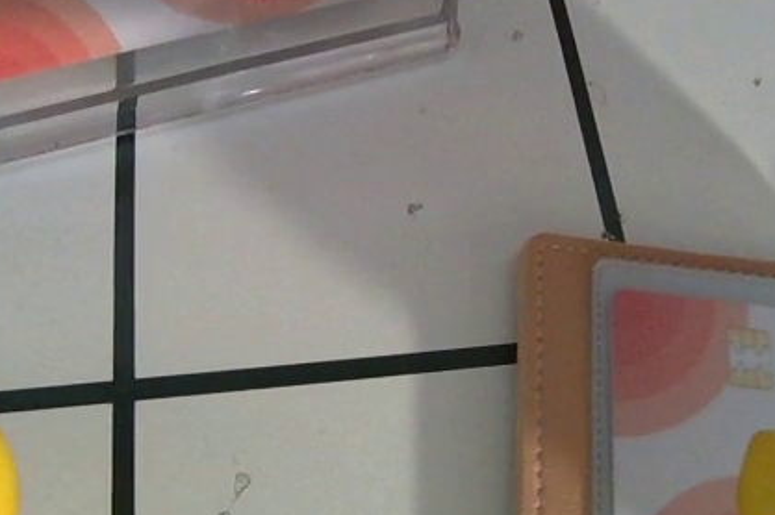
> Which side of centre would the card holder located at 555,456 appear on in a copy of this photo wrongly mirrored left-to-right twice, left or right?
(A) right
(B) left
A
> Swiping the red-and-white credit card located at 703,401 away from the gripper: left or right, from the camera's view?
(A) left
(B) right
B
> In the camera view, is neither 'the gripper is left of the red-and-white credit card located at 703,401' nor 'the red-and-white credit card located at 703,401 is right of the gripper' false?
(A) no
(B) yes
B
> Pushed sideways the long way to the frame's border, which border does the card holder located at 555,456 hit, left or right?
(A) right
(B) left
B
